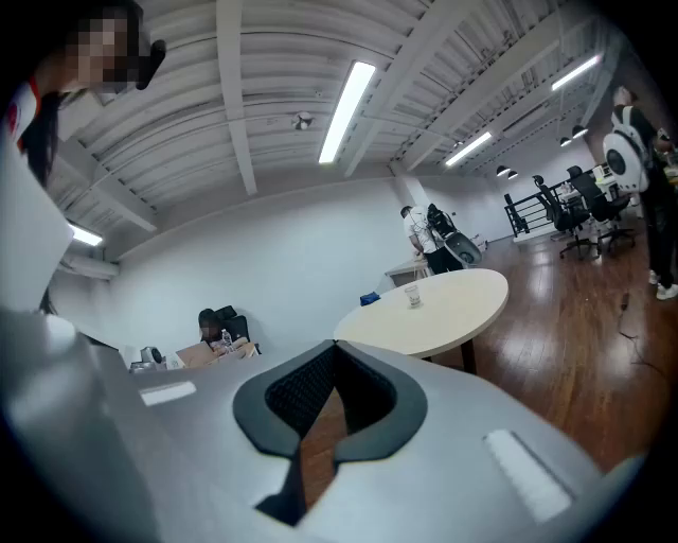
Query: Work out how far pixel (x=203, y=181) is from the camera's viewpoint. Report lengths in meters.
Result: Approx. 1.571 meters.
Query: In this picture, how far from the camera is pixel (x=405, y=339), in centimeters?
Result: Approx. 50.7 centimeters.
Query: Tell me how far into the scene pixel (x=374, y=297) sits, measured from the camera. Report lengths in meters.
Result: Approx. 1.143 meters.
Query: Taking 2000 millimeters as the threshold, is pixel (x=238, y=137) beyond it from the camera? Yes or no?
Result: No.
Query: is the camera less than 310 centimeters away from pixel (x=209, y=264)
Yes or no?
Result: Yes.
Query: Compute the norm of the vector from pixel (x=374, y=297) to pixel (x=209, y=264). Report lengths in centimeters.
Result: Approx. 210.7 centimeters.
